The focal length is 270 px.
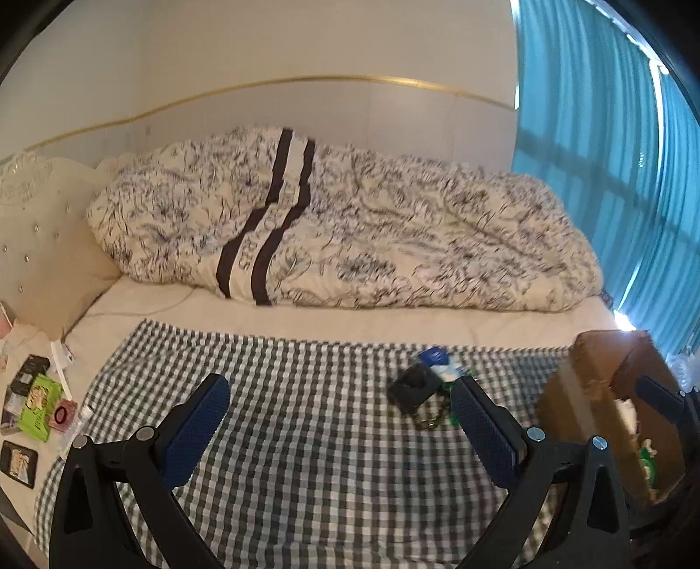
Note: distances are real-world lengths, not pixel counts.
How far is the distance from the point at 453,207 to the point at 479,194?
0.092m

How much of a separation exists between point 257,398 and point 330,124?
1119 mm

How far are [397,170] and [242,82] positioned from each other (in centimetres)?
89.3

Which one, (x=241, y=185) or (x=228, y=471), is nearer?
(x=228, y=471)

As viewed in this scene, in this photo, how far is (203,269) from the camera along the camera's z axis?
0.543 meters

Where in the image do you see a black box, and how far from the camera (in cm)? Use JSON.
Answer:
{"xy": [414, 388], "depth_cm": 34.0}

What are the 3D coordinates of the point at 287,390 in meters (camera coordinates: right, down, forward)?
(-0.077, 0.133, 0.379)

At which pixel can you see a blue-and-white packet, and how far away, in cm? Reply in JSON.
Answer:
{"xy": [438, 361], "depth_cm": 38.8}

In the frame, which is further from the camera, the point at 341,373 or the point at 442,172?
the point at 442,172

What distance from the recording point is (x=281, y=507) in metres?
0.233

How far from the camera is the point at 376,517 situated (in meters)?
0.224

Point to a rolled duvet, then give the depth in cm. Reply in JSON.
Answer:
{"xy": [350, 219], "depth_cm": 73.3}

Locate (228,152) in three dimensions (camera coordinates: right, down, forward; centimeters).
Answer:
(-34.9, -46.2, 70.4)

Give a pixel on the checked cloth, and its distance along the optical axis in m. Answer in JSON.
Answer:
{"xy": [306, 438], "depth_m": 0.312}

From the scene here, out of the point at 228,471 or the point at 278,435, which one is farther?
the point at 278,435

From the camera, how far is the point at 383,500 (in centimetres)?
24.2

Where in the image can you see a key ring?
(431, 420)

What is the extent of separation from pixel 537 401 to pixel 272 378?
16.87 inches

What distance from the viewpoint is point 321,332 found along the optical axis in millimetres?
486

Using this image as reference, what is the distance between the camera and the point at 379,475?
0.269 meters

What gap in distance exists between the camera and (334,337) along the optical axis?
476 mm

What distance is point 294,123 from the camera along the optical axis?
39.71 inches
